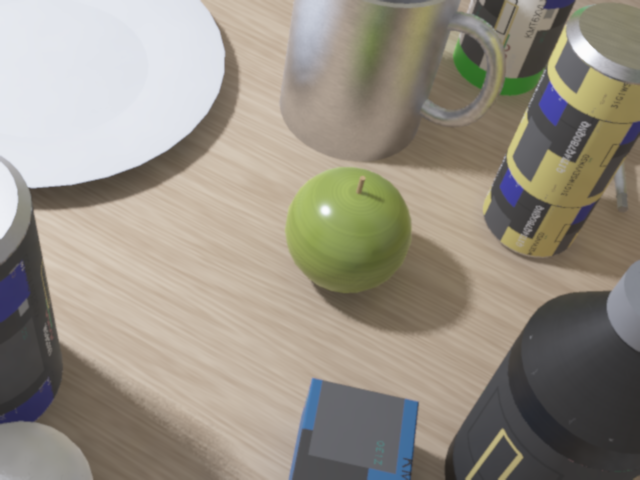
Measured from the camera, the spot at pixel column 622, row 248 is 0.478 meters away.
In camera coordinates, the spot at pixel column 499, row 58 has a depth of 0.435 meters.
In this photo, of the spot at pixel column 69, row 45 and the can at column 570, row 134, the one closer to the camera is the can at column 570, row 134.
